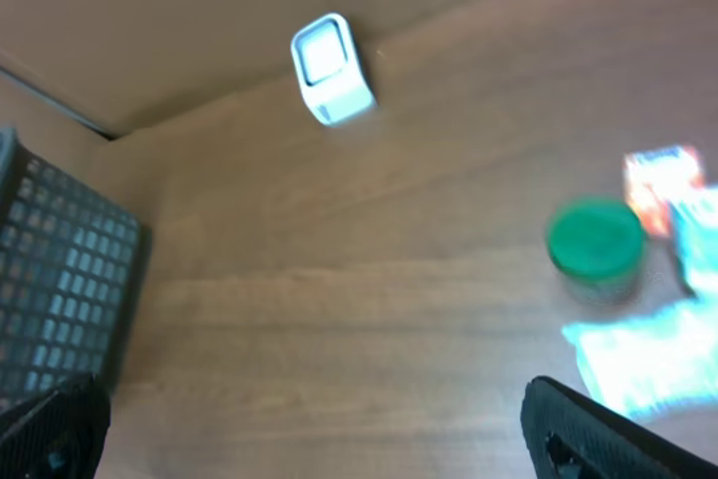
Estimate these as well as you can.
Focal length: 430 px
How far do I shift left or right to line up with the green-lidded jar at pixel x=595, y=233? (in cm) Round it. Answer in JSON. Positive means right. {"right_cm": 21}
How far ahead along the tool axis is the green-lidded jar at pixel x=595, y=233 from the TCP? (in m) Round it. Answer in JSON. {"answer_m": 0.23}
